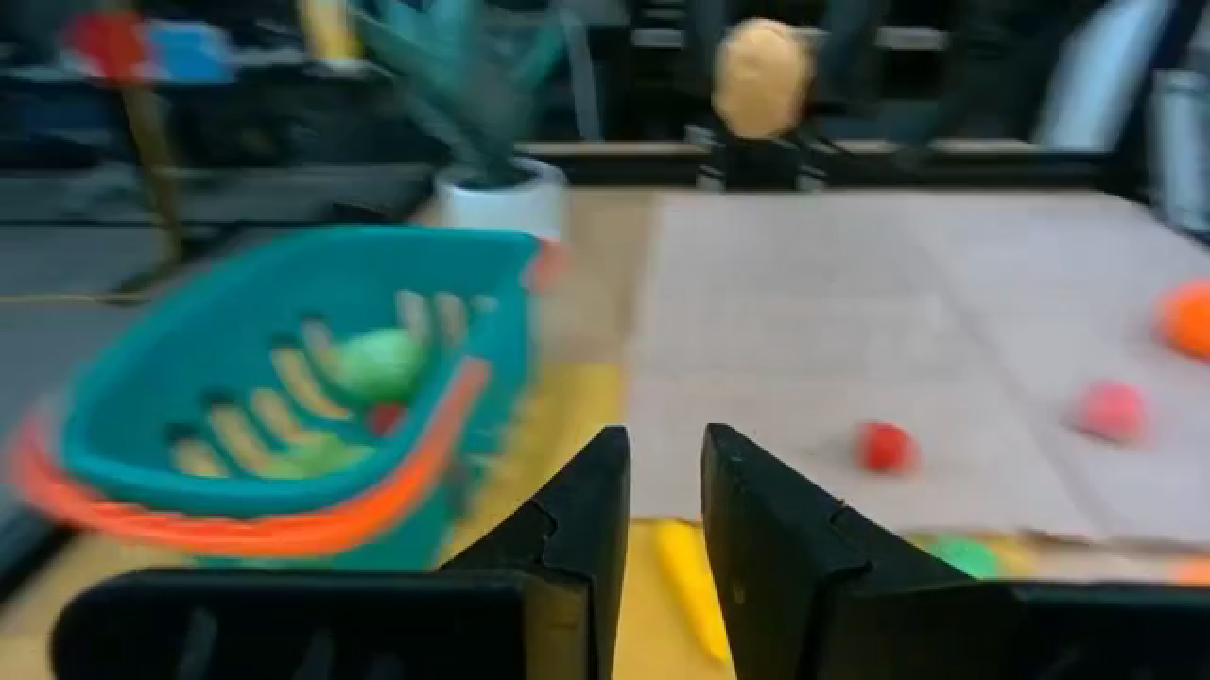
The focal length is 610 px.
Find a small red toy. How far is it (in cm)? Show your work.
Location: (889, 454)
Edge pixels: (859, 447), (916, 447)
Span in pixels = 916 − 859 = 57 px
Physical span ≈ 2.8 cm
Distance from the camera = focal length × physical span / span in pixels = 610 × 2.8 / 57 = 30.0 cm
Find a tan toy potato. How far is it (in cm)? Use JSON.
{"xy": [762, 57], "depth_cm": 29.1}
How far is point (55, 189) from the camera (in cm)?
317.5
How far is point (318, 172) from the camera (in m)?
3.46
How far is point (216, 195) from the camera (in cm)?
322.9
